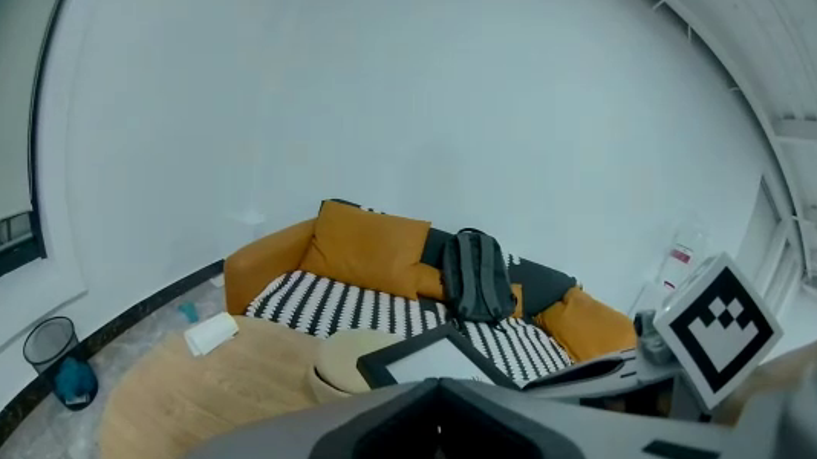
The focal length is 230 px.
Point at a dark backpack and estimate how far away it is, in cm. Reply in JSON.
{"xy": [475, 273], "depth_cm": 104.8}
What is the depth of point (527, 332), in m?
1.025
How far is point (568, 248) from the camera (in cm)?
124.0
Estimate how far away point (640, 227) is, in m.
1.190
